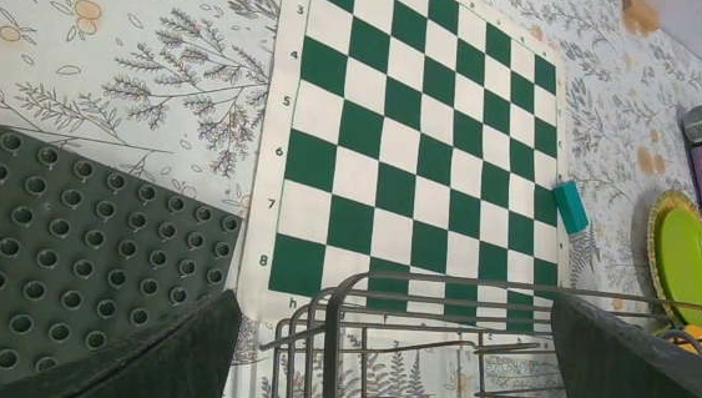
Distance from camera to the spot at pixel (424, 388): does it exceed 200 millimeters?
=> yes
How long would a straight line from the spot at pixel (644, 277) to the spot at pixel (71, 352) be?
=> 585 millimeters
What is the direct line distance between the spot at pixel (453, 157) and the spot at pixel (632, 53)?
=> 415 millimeters
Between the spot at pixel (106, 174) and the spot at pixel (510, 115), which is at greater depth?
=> the spot at pixel (510, 115)
